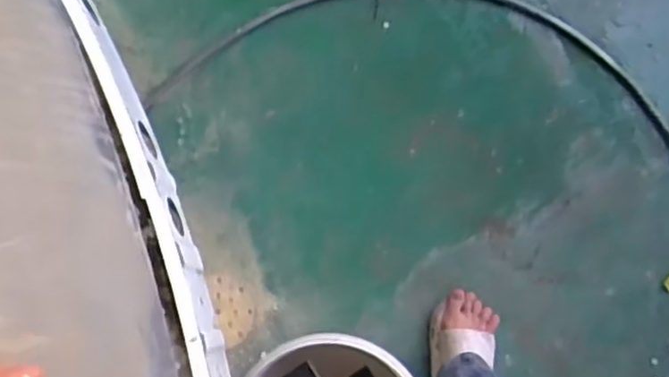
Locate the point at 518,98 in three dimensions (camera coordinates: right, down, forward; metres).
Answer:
(0.358, -0.176, 1.320)

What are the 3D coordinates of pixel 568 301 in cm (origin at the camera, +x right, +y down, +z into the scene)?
(43.4, 20.9, 123.9)

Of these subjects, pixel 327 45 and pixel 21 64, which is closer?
pixel 21 64

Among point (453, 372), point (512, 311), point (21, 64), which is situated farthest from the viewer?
point (512, 311)

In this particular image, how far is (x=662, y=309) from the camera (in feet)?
3.961

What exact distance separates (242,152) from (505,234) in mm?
525

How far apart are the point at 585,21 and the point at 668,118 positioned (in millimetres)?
245

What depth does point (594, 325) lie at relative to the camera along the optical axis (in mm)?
1227

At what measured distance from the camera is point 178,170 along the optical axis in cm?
130.1

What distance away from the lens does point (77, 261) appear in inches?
14.91

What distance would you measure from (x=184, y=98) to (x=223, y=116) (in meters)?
0.084

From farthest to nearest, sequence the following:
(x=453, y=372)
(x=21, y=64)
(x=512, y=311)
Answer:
(x=512, y=311)
(x=453, y=372)
(x=21, y=64)

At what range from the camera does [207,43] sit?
1.359 m

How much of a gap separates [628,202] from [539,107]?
0.245 m

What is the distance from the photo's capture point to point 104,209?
418 mm

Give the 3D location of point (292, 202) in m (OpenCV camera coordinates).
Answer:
(-0.081, 0.028, 1.315)

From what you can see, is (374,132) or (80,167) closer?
(80,167)

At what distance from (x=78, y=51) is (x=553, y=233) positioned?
101.4 centimetres

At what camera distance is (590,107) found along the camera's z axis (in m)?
1.302

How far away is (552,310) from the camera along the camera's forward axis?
1.242m

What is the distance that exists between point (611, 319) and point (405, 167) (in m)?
0.472

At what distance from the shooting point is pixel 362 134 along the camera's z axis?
4.343ft

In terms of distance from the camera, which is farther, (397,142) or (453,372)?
(397,142)
